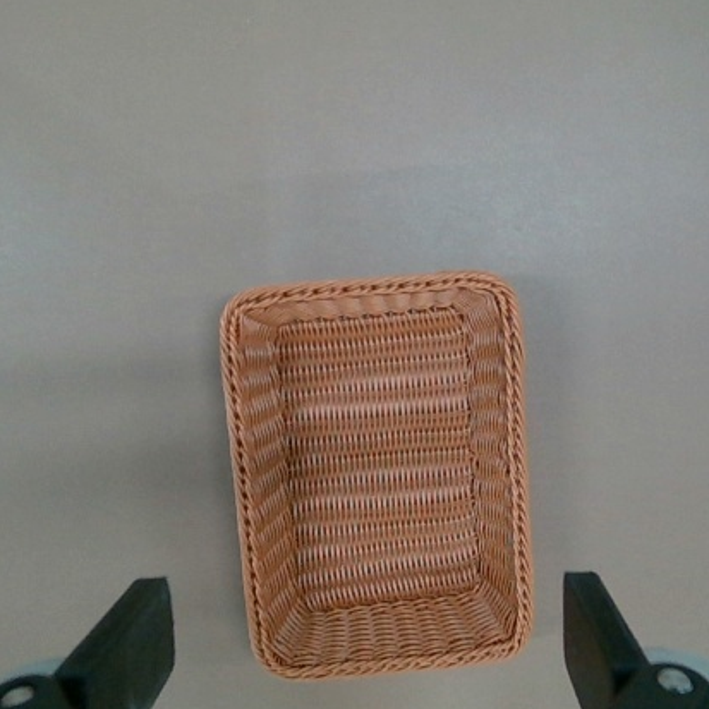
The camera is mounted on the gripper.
Advance the TCP 20 cm along its approach direction: would it remain short of the basket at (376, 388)?
yep

Determine whether the gripper is lined up with the basket to a tolerance of 2.4 cm.
nope

